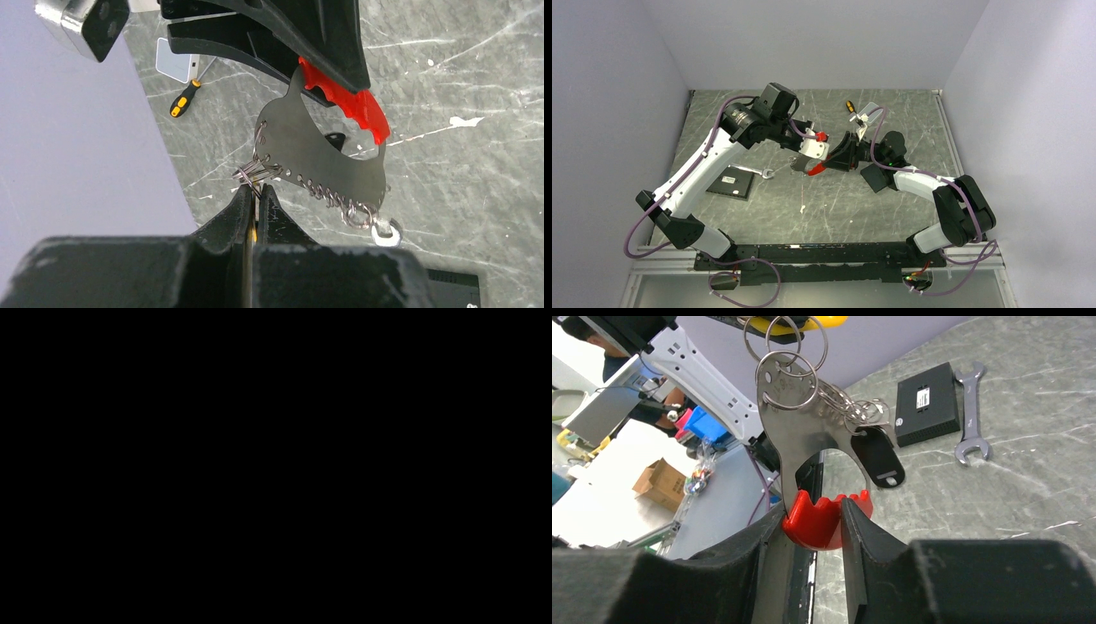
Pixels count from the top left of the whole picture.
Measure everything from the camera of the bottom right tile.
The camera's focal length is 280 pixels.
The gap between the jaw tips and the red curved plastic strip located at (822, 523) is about 0.8 in.
